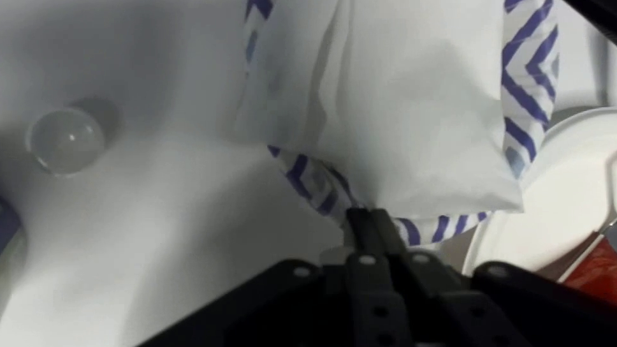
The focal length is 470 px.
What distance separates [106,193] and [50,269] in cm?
3.3

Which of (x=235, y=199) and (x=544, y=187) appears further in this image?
(x=544, y=187)

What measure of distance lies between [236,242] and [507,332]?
4.75 inches

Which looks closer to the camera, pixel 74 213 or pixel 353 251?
pixel 353 251

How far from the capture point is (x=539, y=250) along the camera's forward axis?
27.6cm

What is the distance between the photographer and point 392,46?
0.16 m

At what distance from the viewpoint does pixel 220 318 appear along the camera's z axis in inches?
3.93

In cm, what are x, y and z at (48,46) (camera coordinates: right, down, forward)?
(-8.8, -4.3, 15.6)

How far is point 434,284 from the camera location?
0.384 feet

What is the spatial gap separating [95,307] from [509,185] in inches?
6.24

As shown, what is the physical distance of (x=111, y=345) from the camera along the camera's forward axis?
174 mm

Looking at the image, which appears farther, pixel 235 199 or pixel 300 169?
pixel 235 199

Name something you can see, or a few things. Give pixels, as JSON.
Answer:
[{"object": "small clear cap", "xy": [66, 140]}]

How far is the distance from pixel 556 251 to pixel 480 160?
0.493 ft

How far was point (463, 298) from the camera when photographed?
10.4 centimetres

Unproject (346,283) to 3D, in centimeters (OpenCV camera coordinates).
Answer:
(0.9, 2.7, 11.6)

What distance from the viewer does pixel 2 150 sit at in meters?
0.15

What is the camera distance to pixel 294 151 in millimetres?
166
